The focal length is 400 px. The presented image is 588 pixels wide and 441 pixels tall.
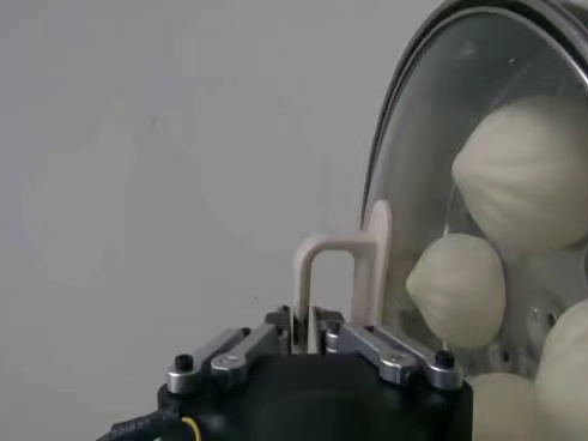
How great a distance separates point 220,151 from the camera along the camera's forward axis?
51.6cm

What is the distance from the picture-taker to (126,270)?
0.53 metres

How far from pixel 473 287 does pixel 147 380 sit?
1.528ft

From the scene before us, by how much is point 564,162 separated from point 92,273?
0.54 meters

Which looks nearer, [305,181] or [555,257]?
[555,257]

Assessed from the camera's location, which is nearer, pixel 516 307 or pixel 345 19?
pixel 516 307

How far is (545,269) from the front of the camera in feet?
0.74

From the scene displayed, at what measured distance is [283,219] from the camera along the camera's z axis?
1.728ft

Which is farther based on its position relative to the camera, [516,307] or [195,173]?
[195,173]

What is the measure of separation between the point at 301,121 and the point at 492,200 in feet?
1.15

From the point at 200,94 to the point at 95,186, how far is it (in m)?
0.19

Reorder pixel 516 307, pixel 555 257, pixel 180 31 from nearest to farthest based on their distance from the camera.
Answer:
1. pixel 555 257
2. pixel 516 307
3. pixel 180 31

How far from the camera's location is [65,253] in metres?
0.52

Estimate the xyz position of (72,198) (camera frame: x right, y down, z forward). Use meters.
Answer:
(-0.298, -0.030, 0.516)

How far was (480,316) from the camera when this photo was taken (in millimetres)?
252

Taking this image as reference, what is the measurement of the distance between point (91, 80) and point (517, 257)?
517 millimetres

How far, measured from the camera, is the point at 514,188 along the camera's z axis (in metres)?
0.19

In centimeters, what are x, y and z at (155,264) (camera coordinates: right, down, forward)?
(-18.8, 5.9, 52.5)

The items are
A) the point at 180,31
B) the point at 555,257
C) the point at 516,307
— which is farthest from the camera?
the point at 180,31

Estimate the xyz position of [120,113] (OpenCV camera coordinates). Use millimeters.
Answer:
(-227, -139, 506)

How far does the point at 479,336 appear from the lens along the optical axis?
26.0 centimetres

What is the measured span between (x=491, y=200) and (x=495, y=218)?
10 mm

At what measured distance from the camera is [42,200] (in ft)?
1.69
